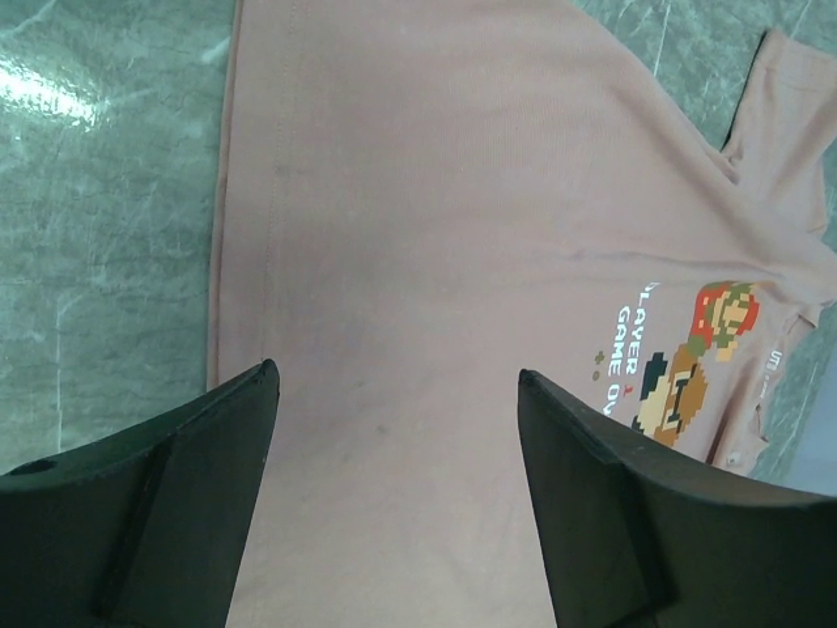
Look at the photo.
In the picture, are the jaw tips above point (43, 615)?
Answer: yes
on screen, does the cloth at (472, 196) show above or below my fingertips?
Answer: above
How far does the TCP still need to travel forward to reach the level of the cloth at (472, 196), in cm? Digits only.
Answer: 14.9
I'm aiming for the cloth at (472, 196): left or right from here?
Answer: right
